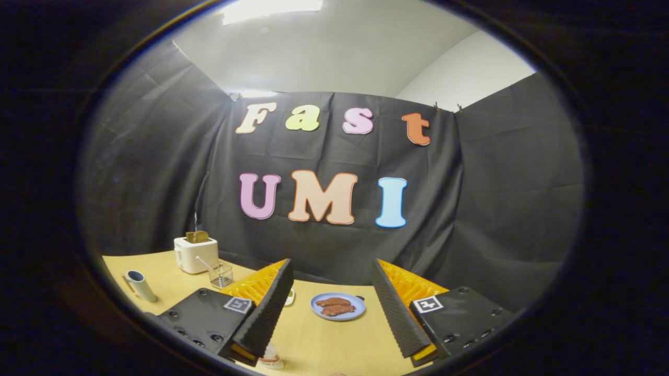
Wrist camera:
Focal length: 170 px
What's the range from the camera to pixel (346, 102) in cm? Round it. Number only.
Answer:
103
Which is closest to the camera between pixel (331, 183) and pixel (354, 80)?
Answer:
pixel (331, 183)
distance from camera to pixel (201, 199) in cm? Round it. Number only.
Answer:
103
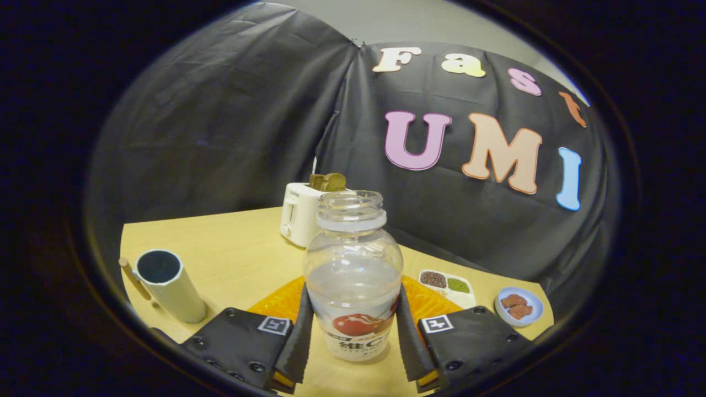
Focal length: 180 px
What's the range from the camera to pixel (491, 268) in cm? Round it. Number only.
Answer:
57
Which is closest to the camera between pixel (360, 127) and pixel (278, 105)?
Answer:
pixel (278, 105)
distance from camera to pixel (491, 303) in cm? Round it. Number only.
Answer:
30
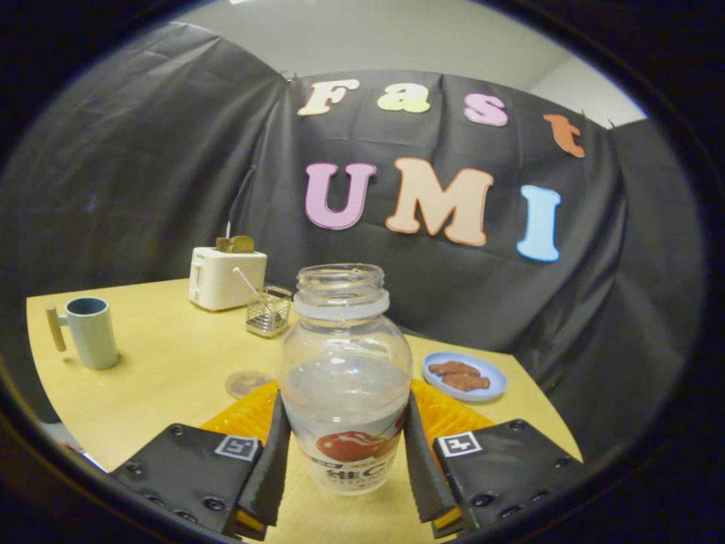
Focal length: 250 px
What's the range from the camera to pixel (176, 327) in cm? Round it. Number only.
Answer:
43
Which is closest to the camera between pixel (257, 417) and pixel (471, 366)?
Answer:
pixel (257, 417)
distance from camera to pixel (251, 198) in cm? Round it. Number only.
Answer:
111
